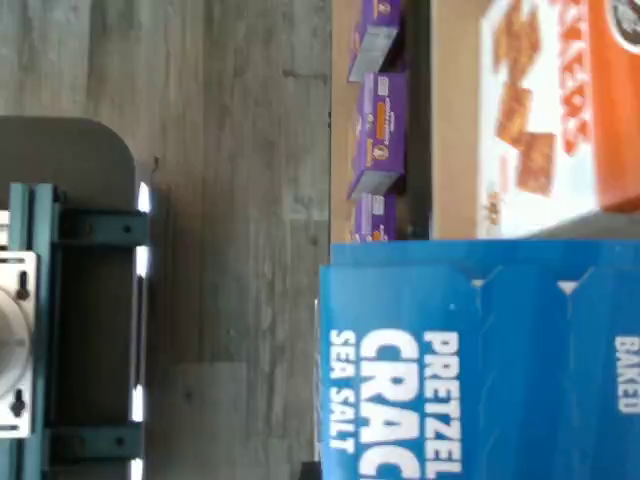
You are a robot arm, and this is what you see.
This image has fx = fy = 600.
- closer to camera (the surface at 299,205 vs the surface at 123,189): The surface at 123,189.
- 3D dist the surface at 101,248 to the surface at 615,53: 62.0 centimeters.
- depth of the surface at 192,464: 100.1 centimeters.
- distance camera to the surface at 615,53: 20.5 centimeters.
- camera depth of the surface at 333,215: 101.2 centimeters.
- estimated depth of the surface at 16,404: 61.8 centimeters.
